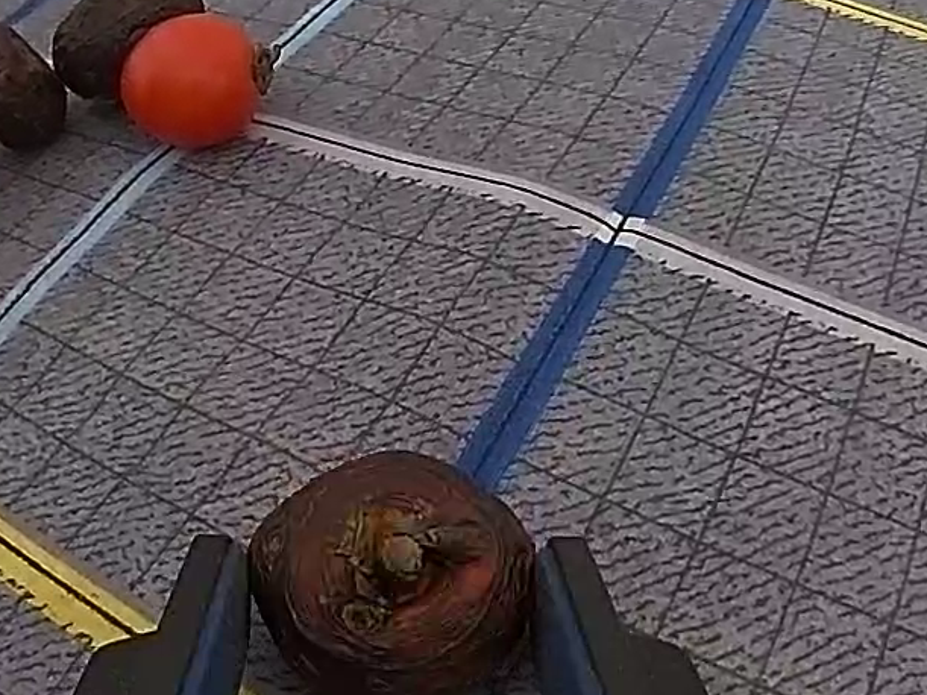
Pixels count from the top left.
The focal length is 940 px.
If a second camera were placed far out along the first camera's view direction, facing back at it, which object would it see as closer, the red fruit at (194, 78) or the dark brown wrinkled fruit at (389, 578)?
the red fruit
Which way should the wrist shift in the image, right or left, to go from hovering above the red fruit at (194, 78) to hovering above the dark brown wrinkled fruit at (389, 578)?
right
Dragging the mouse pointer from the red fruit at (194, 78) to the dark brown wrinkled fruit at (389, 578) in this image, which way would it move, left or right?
right
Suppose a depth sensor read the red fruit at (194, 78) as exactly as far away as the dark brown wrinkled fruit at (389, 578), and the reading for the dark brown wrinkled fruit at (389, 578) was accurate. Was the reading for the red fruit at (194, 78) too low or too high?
too low
